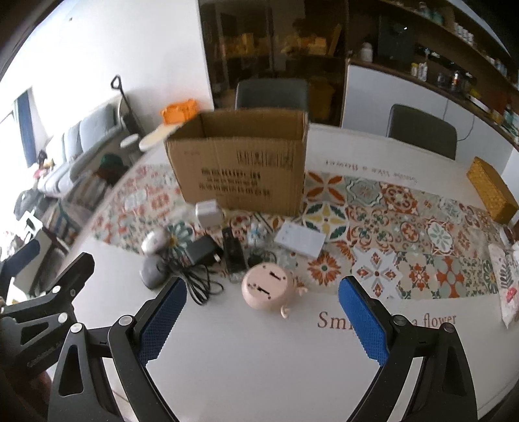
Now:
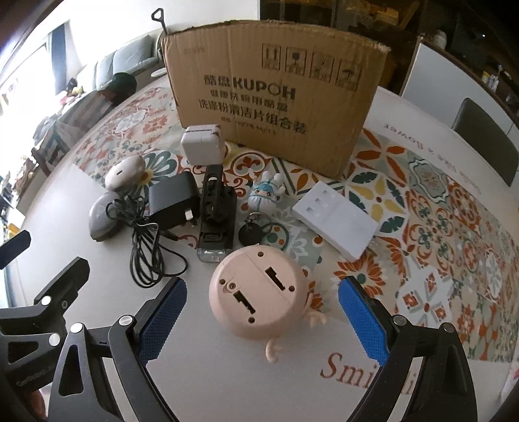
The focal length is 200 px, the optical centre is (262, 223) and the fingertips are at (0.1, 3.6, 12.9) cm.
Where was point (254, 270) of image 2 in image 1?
[263, 274]
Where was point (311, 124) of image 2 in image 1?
[273, 190]
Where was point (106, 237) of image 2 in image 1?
[158, 285]
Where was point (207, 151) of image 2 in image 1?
[214, 218]
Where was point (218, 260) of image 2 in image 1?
[240, 278]
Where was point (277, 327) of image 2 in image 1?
[282, 297]
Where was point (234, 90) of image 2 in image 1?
[223, 177]
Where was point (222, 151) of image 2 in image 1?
[222, 216]
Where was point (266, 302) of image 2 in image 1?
[274, 287]
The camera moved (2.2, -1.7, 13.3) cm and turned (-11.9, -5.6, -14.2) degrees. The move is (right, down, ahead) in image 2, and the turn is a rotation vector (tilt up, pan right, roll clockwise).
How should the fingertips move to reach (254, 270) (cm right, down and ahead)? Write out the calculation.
In image 1: (263, 274)
Lens distortion: small
Without the rotation = (263, 274) rotated by (11.9, 5.6, 14.2) degrees = (275, 233)
Parallax in y = 233 - 270 = -37 px
Pixels from centre = 233 - 223 = 10 px
Depth = (focal length × move down - pixels from centre × move ahead) / parallax = (200 × (-1.7) - 10 × 13.3) / (-37) = (-340 - 133) / (-37) = -473 / (-37) = 12.8 cm
Right of the camera = (x - centre x) × depth / focal length = (254 - 262) × 12.8 / 200 = -0.5 cm
Down from the camera = (y - centre y) × depth / focal length = (270 - 223) × 12.8 / 200 = 3.0 cm
From the fingertips = (right, down, depth) - fingertips = (-0.5, 3.0, 12.8) - (0.1, 3.6, 12.9) = (-0.6, -0.6, -0.1) cm
Between the fingers? yes
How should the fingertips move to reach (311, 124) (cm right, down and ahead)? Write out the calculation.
In image 1: (273, 190)
Lens distortion: too large to triangulate
Estimated depth ≈ 16.0 cm
Right of the camera ≈ 4.4 cm
Down from the camera ≈ -8.9 cm
From the fingertips = (right, down, depth) - fingertips = (4.4, -8.9, 16.0) - (0.1, 3.6, 12.9) = (4.3, -12.5, 3.1) cm
Between the fingers? no
